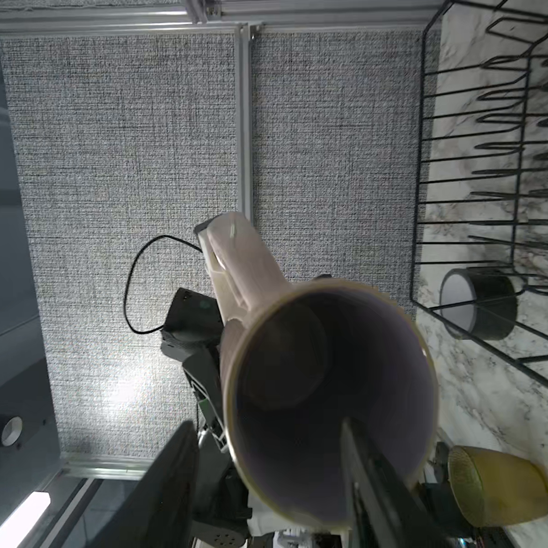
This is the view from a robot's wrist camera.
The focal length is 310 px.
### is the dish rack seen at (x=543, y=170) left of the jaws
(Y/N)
N

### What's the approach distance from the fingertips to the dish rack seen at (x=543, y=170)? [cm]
30.6

